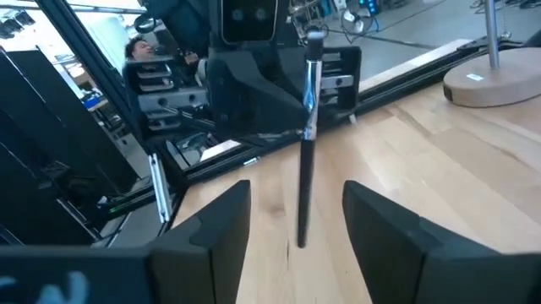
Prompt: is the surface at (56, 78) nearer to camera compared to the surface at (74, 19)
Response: No

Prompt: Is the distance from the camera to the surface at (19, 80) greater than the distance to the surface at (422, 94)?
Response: Yes

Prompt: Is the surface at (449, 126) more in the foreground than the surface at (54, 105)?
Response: Yes

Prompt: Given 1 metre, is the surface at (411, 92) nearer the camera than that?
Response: Yes

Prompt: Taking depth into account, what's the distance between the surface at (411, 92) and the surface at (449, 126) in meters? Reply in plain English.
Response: Approximately 0.17 metres.

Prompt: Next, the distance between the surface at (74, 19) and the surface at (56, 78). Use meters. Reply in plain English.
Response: About 2.93 metres apart.

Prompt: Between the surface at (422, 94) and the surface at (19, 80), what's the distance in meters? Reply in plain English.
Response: About 3.13 metres, straight-line.

